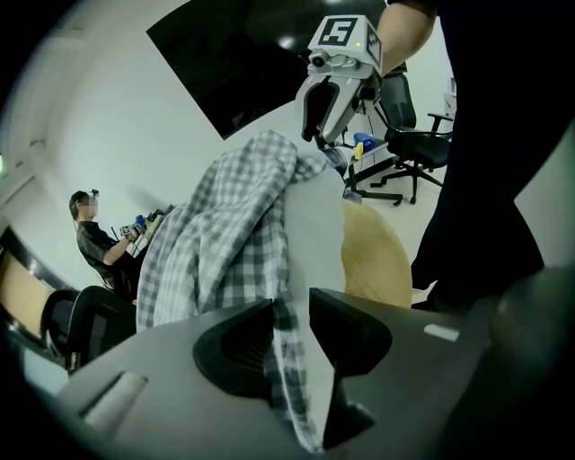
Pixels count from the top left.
how far is point <392, 183> from point <190, 119> in real life
Around 184.1 cm

From the camera, how far is point <281, 161>?
Around 19.2 cm

Tell me the distance from the camera to point <264, 186>.
Around 14.7 cm

If you measured from the camera, would point <190, 119> or point <392, 183> be closer?
Point <190, 119>

between point <278, 200> and point <336, 144> which is further from camera
Point <336, 144>

Compute the depth of point <414, 250> in camera coordinates.
Around 76.6 cm

